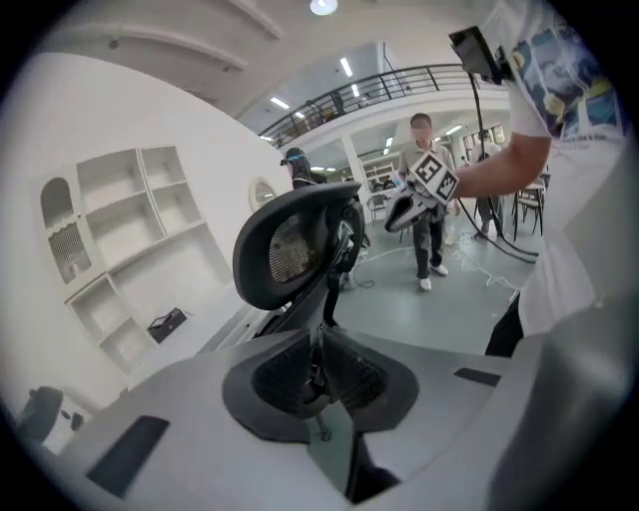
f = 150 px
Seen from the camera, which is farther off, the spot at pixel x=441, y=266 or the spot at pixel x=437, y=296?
It's the spot at pixel x=441, y=266.
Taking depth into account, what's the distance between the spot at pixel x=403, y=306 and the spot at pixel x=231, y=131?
Just about 2.74 meters.
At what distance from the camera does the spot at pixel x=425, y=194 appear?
0.27 meters, roughly.
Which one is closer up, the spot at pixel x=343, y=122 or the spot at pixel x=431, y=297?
Pretty sure it's the spot at pixel x=431, y=297.
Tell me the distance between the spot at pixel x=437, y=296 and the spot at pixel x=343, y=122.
Approximately 4.15 meters.
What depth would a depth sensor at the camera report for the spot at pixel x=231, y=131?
I'd estimate 1.38 meters.
